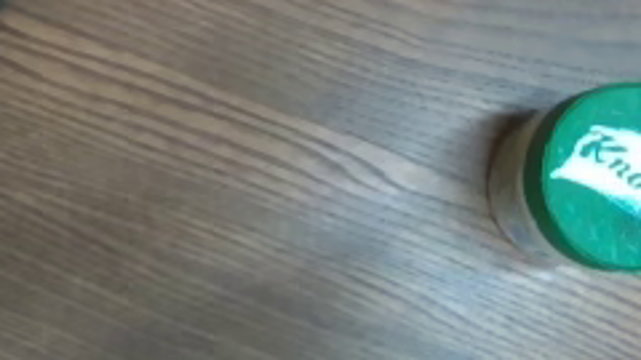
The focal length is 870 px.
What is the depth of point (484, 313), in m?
0.373
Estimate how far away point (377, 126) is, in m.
0.374
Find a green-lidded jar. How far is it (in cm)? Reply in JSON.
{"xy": [607, 166], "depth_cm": 29.4}
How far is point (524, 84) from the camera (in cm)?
38.2
